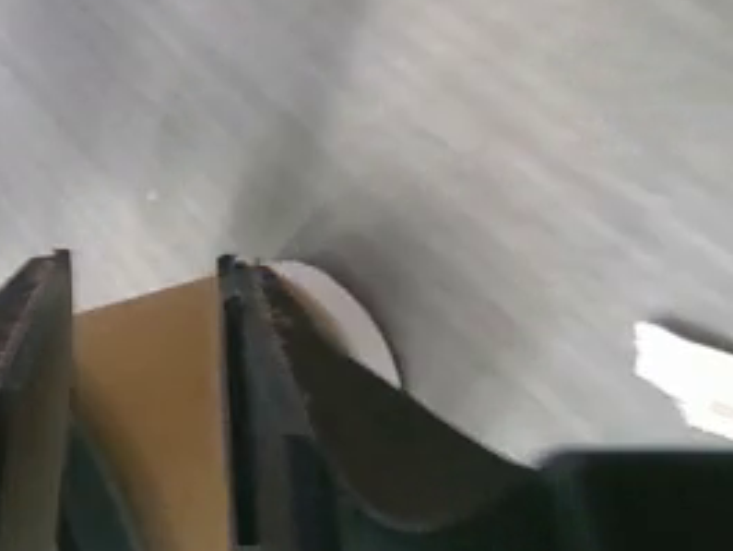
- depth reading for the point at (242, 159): 290 millimetres.
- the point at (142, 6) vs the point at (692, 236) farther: The point at (142, 6).
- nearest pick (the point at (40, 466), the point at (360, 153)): The point at (40, 466).
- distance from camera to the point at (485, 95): 231 millimetres.
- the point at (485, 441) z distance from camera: 264 millimetres.
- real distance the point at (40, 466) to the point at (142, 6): 218 millimetres.
